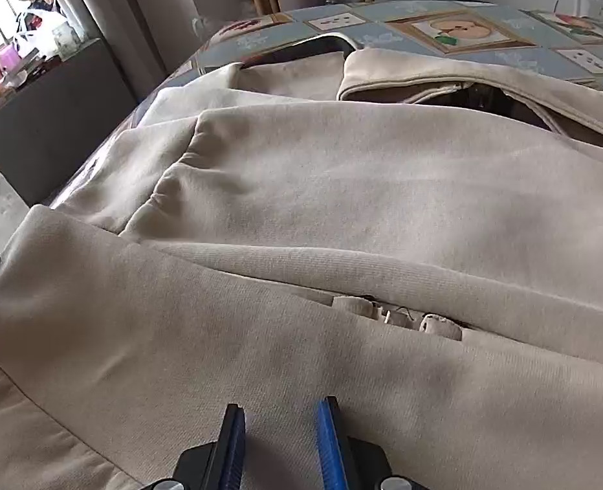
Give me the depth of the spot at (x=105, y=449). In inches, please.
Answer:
4.8
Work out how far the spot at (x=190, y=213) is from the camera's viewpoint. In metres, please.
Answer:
0.203
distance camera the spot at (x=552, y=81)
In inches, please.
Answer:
8.3
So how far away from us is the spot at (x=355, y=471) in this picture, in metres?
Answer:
0.080
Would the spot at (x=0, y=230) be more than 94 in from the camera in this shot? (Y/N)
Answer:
N.
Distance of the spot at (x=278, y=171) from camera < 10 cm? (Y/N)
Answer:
N.
